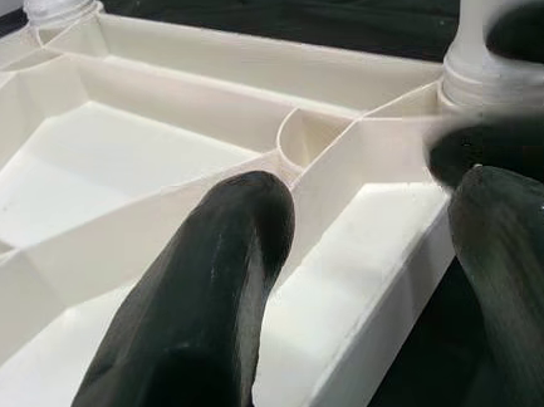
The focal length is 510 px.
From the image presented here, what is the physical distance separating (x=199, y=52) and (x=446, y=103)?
15.0 cm

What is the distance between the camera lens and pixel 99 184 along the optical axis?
0.253 meters

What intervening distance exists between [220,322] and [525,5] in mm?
140

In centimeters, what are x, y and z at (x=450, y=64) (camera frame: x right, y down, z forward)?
(6.5, -5.0, 17.6)

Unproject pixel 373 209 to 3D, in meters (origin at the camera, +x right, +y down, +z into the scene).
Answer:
(0.036, 0.002, 0.176)

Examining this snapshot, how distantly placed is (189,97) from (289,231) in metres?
0.169

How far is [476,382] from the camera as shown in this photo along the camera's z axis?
0.138m

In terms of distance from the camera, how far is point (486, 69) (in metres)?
0.164

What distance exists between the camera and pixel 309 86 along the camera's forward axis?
23.9cm

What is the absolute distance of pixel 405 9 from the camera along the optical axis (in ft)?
1.163

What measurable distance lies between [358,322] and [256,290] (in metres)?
0.065

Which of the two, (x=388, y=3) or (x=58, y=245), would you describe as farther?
(x=388, y=3)

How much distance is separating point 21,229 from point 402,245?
0.171 meters

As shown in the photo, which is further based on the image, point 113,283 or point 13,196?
point 13,196

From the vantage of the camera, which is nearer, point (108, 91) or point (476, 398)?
point (476, 398)

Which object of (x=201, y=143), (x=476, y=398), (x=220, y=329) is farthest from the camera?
(x=201, y=143)

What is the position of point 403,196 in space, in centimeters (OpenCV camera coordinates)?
(4.6, -0.2, 17.5)

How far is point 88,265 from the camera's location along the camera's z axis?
18.1cm

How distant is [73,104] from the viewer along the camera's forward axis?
12.74 inches

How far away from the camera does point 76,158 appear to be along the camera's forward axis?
0.909ft

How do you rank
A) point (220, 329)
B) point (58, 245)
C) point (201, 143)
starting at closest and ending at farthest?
point (220, 329), point (58, 245), point (201, 143)

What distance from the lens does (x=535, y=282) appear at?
63 mm

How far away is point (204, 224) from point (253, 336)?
0.69 inches
